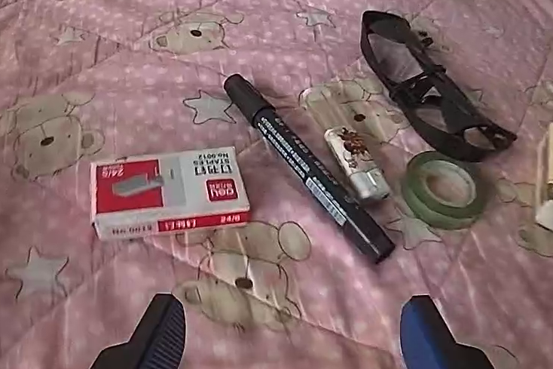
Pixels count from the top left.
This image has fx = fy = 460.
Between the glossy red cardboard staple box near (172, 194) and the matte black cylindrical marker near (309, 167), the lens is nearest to the glossy red cardboard staple box.
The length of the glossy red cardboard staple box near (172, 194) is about 7 cm.
